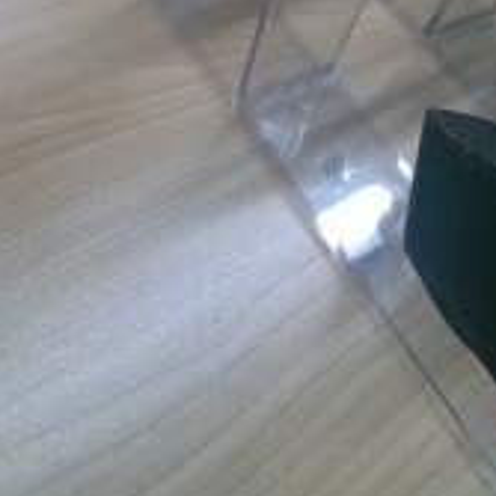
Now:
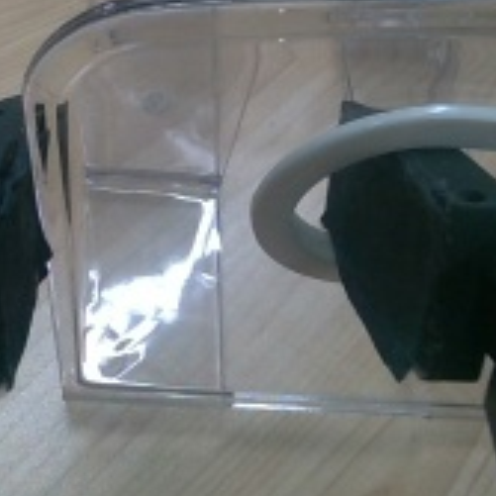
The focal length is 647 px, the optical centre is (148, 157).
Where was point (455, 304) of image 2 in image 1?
on the gripper
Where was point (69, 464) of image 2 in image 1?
out of view
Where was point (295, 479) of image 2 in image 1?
out of view
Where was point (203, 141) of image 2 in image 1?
hidden
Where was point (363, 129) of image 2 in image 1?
moved
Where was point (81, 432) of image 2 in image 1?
out of view
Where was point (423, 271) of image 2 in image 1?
on the gripper
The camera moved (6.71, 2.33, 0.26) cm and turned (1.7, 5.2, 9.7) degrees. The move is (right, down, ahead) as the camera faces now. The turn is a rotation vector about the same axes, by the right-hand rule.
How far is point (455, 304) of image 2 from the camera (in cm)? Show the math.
Same point in image 1: it moves with the camera, so can't triangulate
Estimated depth ≈ 8.0 cm
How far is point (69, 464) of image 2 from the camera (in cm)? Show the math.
Same point in image 1: out of view, so can't triangulate
Estimated depth ≈ 17.4 cm
